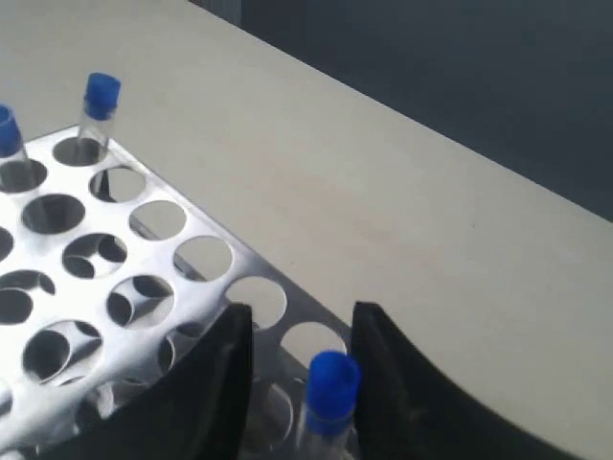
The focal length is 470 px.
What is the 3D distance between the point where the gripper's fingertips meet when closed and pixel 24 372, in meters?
0.08

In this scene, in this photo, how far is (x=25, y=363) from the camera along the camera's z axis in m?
0.13

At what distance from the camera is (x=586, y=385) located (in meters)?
0.26

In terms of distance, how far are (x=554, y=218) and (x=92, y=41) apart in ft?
1.48

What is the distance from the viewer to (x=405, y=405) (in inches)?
2.89

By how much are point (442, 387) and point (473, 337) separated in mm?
211

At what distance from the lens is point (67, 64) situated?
42.8cm

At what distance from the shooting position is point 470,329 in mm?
277

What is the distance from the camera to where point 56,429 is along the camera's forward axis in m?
0.12

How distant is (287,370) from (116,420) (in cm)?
8.1

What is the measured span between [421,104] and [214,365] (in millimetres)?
747

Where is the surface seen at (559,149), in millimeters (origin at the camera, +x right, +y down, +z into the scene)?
(348, -82, 651)

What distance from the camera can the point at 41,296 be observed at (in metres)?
0.15

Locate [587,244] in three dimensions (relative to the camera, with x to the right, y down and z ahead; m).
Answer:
(0.211, 0.026, 0.356)

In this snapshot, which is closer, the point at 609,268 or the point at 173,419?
the point at 173,419

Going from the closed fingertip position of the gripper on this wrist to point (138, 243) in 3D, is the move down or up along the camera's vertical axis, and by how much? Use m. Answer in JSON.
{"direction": "up", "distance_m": 0.020}

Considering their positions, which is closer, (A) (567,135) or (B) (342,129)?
(B) (342,129)

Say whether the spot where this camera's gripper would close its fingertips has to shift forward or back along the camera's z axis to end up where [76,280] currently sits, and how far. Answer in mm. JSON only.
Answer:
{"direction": "forward", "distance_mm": 36}

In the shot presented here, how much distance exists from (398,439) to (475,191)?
340mm

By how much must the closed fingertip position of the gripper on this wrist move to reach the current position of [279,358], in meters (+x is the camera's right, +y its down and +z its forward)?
(-0.007, 0.014, 0.026)

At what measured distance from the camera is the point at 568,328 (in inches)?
11.44

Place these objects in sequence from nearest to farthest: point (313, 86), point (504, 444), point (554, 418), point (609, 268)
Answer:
1. point (504, 444)
2. point (554, 418)
3. point (609, 268)
4. point (313, 86)

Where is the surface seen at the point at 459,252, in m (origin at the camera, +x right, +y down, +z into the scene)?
(0.106, 0.029, 0.325)

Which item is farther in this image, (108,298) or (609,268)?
(609,268)

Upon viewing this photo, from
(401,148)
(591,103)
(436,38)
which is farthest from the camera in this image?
(436,38)

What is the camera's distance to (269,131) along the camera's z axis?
40.0cm

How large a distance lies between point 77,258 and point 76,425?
0.206ft
